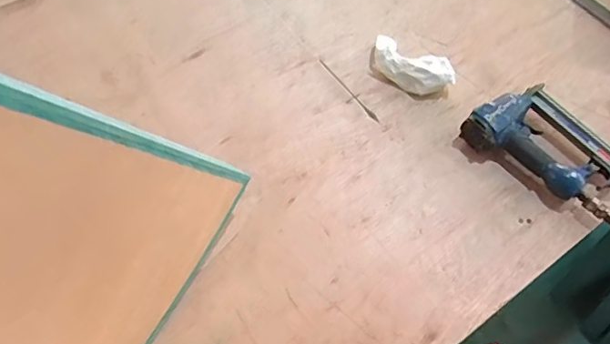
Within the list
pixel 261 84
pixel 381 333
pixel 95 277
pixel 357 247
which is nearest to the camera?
pixel 95 277

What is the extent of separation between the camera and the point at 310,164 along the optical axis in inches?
31.24

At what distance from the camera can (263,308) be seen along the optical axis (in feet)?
2.207

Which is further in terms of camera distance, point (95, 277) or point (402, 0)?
point (402, 0)

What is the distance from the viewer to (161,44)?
0.918m

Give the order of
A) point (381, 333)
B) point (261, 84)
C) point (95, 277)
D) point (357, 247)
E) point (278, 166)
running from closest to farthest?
point (95, 277)
point (381, 333)
point (357, 247)
point (278, 166)
point (261, 84)

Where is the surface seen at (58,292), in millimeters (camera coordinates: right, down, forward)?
(-203, 101, 446)

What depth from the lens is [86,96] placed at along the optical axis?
0.865 metres

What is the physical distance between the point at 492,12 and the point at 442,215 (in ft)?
1.430

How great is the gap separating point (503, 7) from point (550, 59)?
13.6 centimetres

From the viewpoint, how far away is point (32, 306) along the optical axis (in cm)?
42.6

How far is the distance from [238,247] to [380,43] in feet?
1.413

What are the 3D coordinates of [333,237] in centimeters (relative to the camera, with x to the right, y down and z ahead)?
(4.2, 9.4, 73.0)

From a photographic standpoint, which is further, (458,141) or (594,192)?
(458,141)

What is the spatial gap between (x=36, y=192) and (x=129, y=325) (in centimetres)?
26.5

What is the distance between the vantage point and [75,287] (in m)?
0.460

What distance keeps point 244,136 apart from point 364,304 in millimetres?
327

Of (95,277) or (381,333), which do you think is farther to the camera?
(381,333)

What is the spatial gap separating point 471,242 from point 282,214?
0.898 feet

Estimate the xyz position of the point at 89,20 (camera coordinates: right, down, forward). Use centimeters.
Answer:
(-37.0, -26.2, 94.3)

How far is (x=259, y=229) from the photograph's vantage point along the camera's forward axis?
2.423 feet

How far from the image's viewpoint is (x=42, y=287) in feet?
1.394

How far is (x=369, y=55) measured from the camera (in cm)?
90.3
